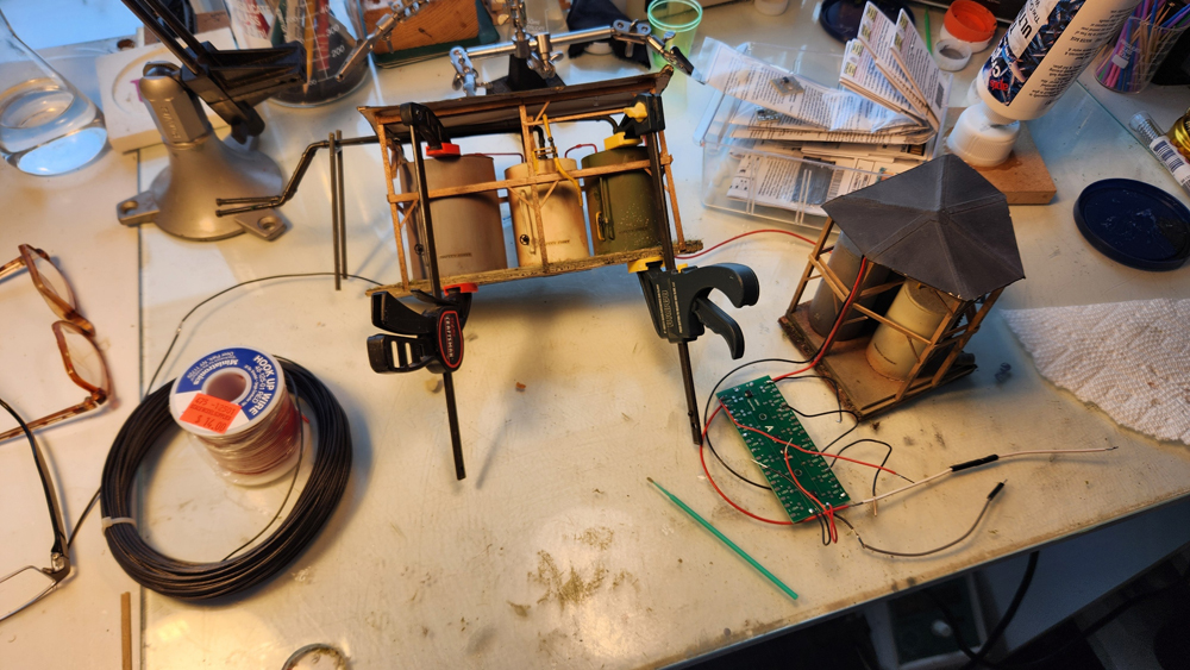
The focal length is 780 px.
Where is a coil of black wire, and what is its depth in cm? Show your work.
Position in the image: (255, 556)
Opposite edges: (107, 544), (350, 449)
Span in pixels = √((350 − 107)² + (544 − 449)²) = 261 px
True span ≈ 13.0 cm
Depth = focal length × true span ÷ span in pixels = 780 × 13.0 ÷ 261 = 38.9 cm
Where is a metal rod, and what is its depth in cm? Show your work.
Position in the image: (436, 293)
Opposite edges: (414, 124), (459, 478)
Span in pixels = √((459 − 414)² + (478 − 124)²) = 357 px
True span ≈ 18.1 cm
Depth = focal length × true span ÷ span in pixels = 780 × 18.1 ÷ 357 = 39.5 cm
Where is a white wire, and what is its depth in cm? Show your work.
Position in the image: (999, 456)
Opposite edges: (851, 503), (1113, 446)
Span in pixels = √((1113 − 851)² + (503 − 446)²) = 268 px
True span ≈ 14.3 cm
Depth = focal length × true span ÷ span in pixels = 780 × 14.3 ÷ 268 = 41.6 cm
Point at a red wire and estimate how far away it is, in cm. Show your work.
Position in the image: (772, 438)
Opposite edges: (782, 524), (794, 233)
Span in pixels = √((794 − 782)² + (524 − 233)²) = 291 px
True span ≈ 14.6 cm
Depth = focal length × true span ÷ span in pixels = 780 × 14.6 ÷ 291 = 39.1 cm
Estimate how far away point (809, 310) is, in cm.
45.9
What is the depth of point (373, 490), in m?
0.41
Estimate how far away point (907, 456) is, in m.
0.42
